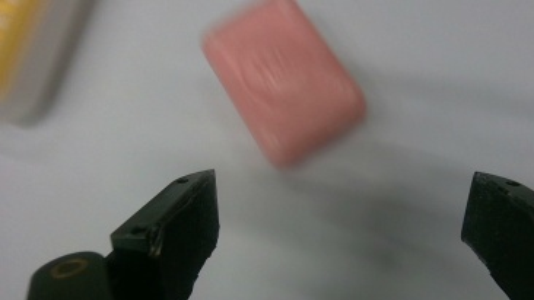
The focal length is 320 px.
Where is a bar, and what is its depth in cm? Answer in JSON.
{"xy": [283, 91], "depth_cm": 14.0}
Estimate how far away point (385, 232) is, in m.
0.151
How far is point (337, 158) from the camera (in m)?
0.161
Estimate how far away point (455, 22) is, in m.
0.168
